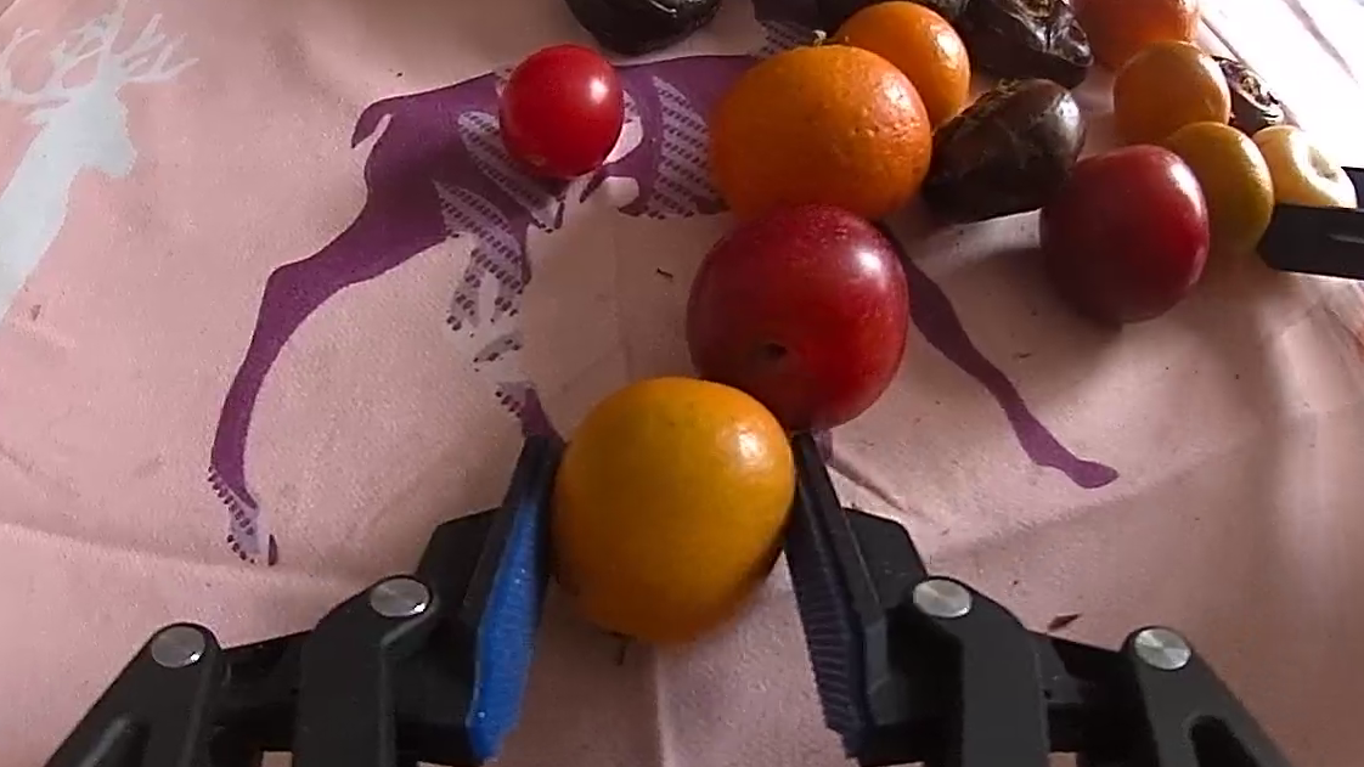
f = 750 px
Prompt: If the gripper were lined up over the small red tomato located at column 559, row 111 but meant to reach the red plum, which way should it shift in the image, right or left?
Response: right

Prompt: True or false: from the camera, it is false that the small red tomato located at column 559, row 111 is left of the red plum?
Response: false

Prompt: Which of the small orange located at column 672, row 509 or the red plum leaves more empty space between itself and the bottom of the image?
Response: the red plum

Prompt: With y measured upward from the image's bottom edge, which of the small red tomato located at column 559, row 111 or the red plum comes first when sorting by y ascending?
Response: the red plum

